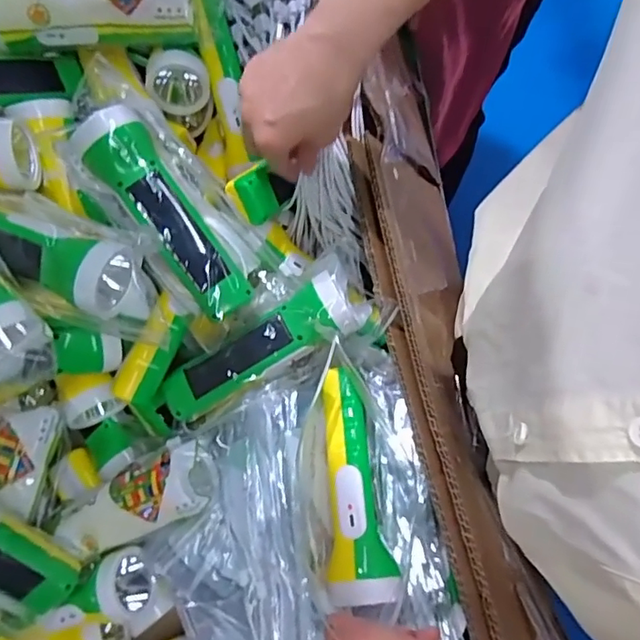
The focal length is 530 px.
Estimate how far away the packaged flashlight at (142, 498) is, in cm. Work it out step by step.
Edges: (64, 547), (209, 455)
Physical size ~ 13.7 cm
Size in pixels = sqrt((209 - 64)**2 + (547 - 455)**2) = 172 px
Distance from the camera = focal length * physical size / size in pixels = 530 * 13.7 / 172 = 42.2 cm
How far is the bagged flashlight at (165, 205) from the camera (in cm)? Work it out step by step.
Edges: (89, 114), (245, 304)
Physical size ~ 18.7 cm
Size in pixels = sqrt((245 - 89)**2 + (304 - 114)**2) = 246 px
Distance from the camera = focal length * physical size / size in pixels = 530 * 18.7 / 246 = 40.3 cm
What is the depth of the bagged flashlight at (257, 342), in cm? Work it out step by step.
Edges: (166, 407), (357, 291)
Physical size ~ 17.8 cm
Size in pixels = sqrt((357 - 166)**2 + (407 - 291)**2) = 223 px
Distance from the camera = focal length * physical size / size in pixels = 530 * 17.8 / 223 = 42.3 cm
